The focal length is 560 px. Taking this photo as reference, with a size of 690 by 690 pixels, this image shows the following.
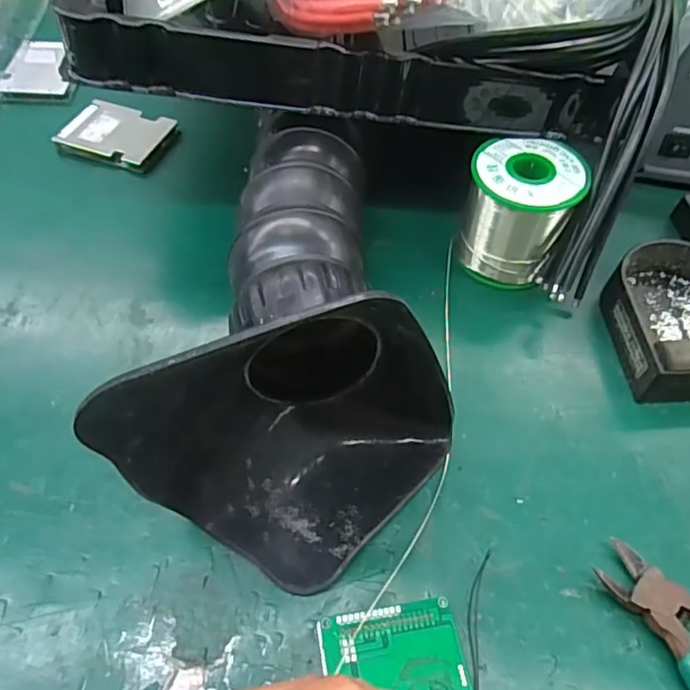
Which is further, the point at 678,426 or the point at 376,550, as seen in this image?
the point at 678,426

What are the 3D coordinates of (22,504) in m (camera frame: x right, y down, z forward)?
(-0.167, 0.082, 0.291)

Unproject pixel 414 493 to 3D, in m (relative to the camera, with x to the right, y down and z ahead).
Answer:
(0.036, 0.077, 0.294)

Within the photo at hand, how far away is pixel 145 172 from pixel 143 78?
0.410ft

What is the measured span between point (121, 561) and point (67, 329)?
0.504 feet

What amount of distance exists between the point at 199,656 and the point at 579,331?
281 millimetres

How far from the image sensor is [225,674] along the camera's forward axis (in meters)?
0.248

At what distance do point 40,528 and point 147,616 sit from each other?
0.074 metres

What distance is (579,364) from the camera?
341mm

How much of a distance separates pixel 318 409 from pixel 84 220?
0.775 feet

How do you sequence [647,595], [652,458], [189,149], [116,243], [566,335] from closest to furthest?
[647,595]
[652,458]
[566,335]
[116,243]
[189,149]

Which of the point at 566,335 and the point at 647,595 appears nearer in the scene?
the point at 647,595

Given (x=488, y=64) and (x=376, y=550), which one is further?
(x=488, y=64)

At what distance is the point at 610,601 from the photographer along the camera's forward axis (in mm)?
265

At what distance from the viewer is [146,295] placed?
37.3cm

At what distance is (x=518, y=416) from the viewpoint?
1.052 ft

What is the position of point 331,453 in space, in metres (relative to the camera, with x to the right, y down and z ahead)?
(-0.007, 0.058, 0.300)

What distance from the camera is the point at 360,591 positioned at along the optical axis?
268mm

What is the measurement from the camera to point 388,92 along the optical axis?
41.5cm

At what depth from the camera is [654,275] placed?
1.232 ft

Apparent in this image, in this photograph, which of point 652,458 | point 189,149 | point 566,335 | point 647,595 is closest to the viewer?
point 647,595

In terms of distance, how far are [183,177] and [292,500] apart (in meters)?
0.279

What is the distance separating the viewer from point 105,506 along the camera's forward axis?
0.290 meters
